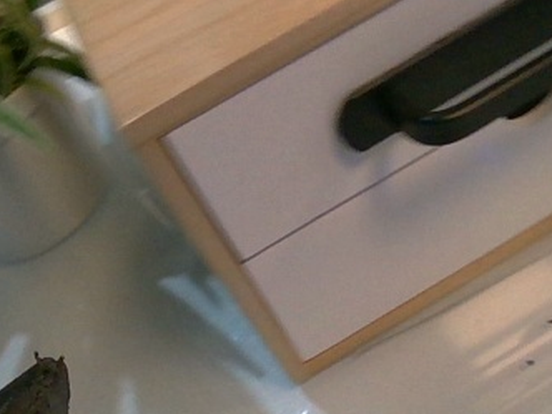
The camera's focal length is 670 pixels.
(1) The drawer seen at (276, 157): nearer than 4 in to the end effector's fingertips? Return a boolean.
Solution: False
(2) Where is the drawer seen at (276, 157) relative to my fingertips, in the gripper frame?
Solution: 0.3 in left, 1.3 in down, 6.9 in forward
